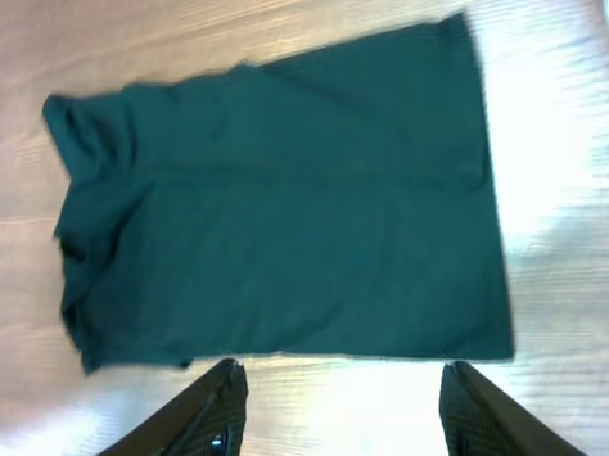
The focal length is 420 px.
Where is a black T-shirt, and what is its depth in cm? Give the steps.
Pixel: (278, 226)
Edges: (254, 66), (291, 351)
Span in the image = √((291 − 254)² + (351 − 66)²) = 287 px
Actual span ≈ 33.0 cm
Depth = focal length × actual span / span in the image = 420 × 33.0 / 287 = 48.3 cm
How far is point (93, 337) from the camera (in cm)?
57.2
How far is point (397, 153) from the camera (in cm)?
42.6
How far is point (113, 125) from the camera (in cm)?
54.7
